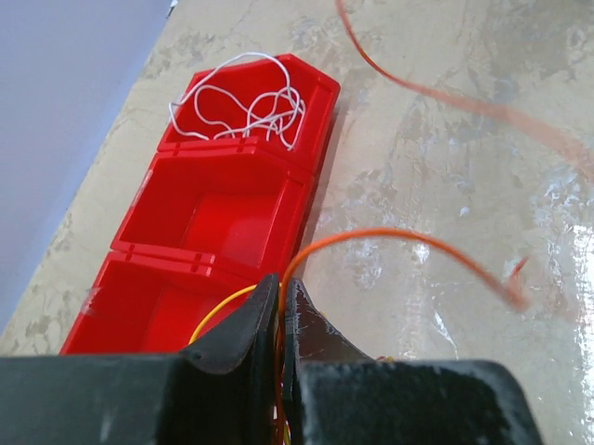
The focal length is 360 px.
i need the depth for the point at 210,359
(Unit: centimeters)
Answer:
7.0
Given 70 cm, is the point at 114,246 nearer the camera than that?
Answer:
yes
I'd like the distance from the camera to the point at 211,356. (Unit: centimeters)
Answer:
7.2
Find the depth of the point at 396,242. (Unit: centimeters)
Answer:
32.5
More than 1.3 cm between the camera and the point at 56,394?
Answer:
yes
